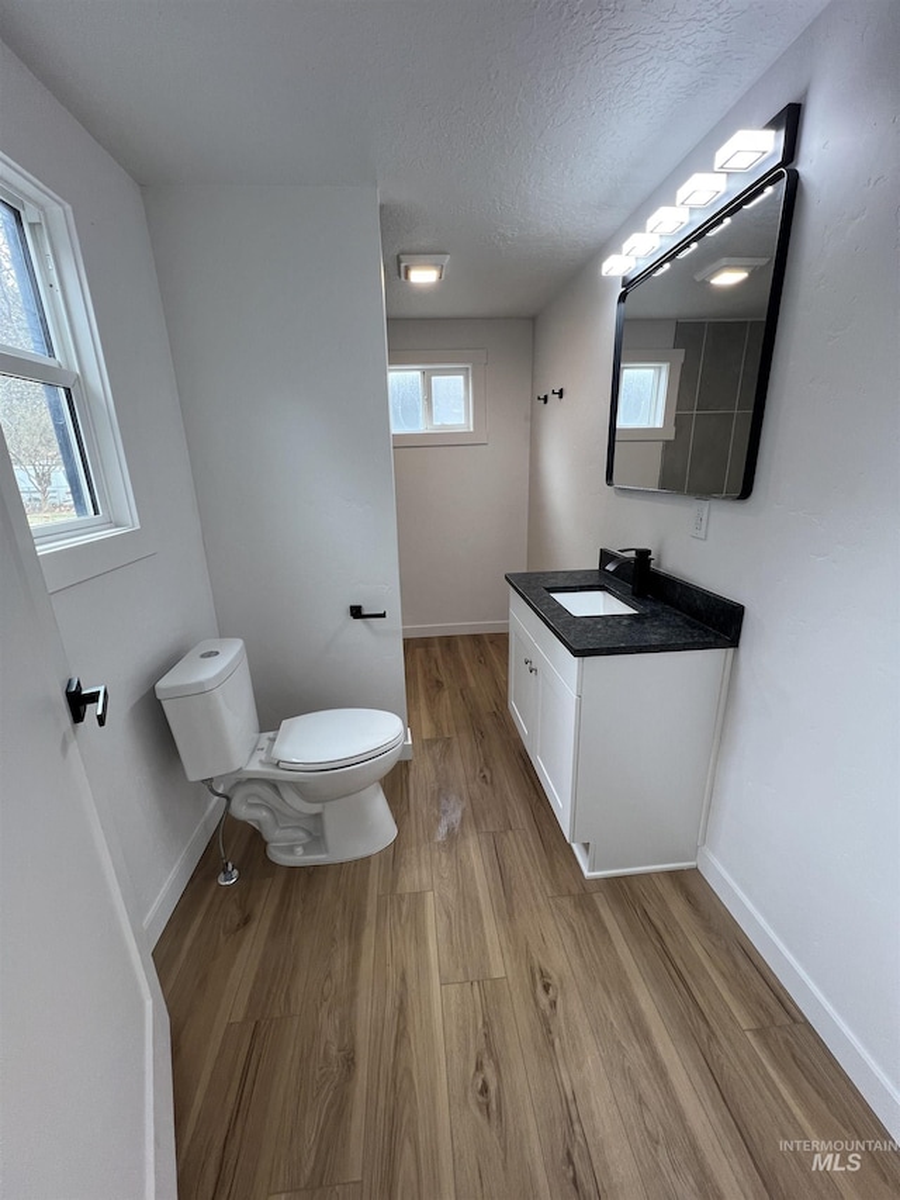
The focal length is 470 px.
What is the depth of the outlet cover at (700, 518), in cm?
157.8
